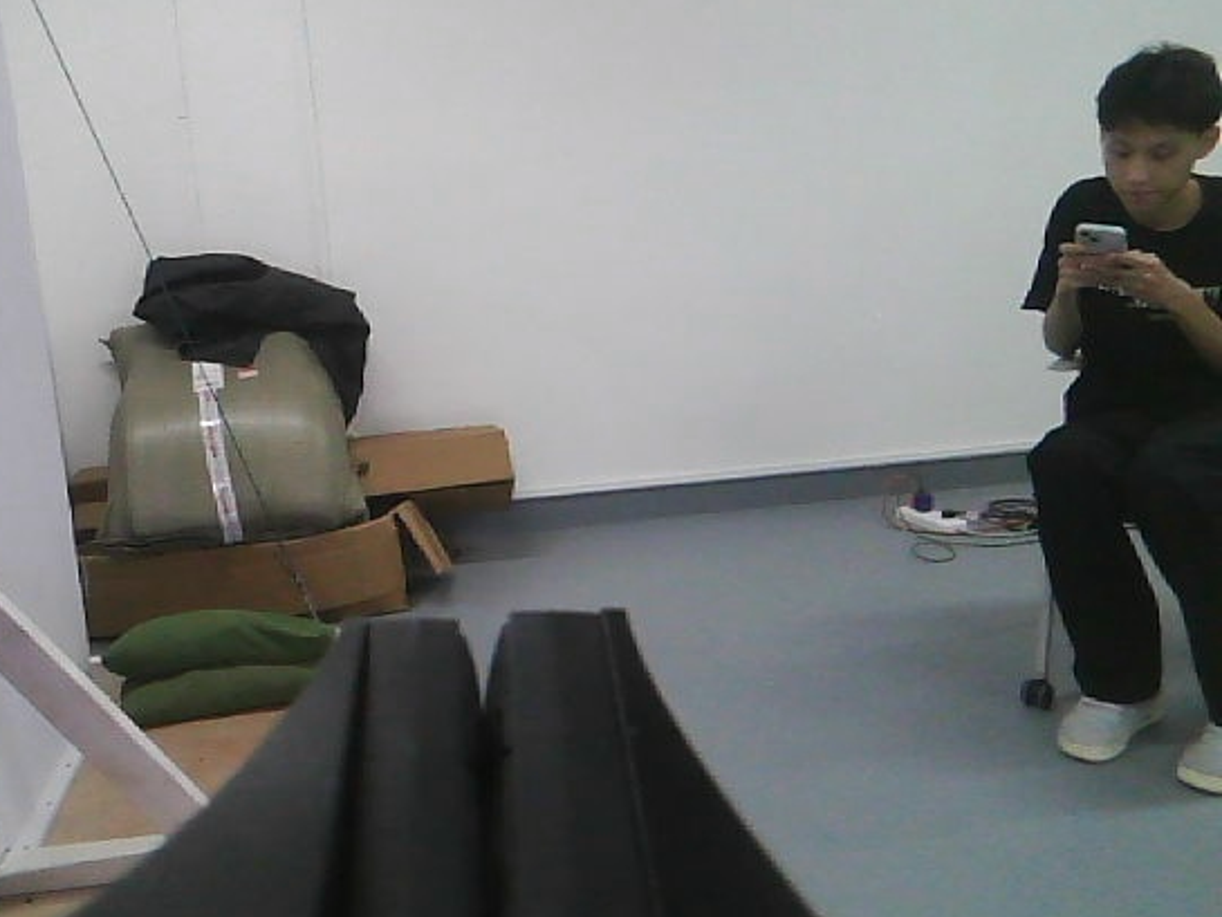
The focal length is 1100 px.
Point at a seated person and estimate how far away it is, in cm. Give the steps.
Location: (1133, 368)
Edges: (1122, 63), (1122, 754)
Size in pixels = 754 − 63 = 691 px
Actual size ≈ 116.5 cm
Distance = focal length × actual size / size in pixels = 1100 × 116.5 / 691 = 185.5 cm
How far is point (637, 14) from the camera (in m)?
3.142
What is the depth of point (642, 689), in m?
0.100
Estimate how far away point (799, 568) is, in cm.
293.8
